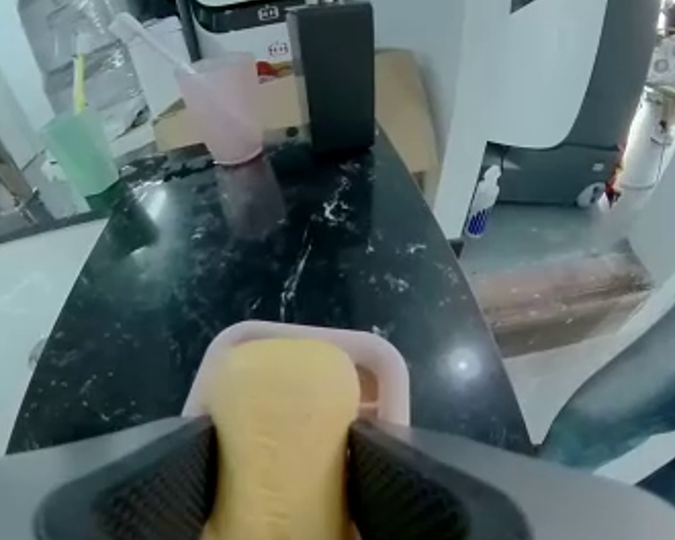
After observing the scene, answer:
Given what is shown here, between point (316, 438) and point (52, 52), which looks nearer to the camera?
point (316, 438)

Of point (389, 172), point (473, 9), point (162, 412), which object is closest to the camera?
point (162, 412)

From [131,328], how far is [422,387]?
0.176 metres

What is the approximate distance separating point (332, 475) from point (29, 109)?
11.421 feet

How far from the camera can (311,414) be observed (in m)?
0.088

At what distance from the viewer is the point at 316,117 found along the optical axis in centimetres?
26.0

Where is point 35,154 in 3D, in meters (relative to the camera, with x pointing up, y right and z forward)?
(1.101, -2.724, 1.941)

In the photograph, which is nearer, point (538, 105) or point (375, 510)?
point (375, 510)

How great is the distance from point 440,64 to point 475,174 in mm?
259

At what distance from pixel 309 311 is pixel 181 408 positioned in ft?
0.288

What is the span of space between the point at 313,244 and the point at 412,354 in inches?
3.92

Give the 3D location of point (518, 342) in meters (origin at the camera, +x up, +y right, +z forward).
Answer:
(-0.221, 0.567, 0.899)

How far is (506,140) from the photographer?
34.24 inches

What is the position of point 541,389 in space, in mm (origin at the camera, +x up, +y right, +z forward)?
(-374, 659, 882)

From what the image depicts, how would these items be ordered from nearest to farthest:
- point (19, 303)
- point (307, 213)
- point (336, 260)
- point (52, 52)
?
point (336, 260), point (307, 213), point (19, 303), point (52, 52)

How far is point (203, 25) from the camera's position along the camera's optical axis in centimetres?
86.7

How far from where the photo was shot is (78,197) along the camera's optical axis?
29.0 cm

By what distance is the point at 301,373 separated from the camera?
0.094 metres

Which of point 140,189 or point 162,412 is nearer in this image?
point 162,412

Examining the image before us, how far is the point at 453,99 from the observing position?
563 mm

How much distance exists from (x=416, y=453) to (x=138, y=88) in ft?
4.742

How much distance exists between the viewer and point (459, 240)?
0.835m

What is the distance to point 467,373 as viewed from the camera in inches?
5.81
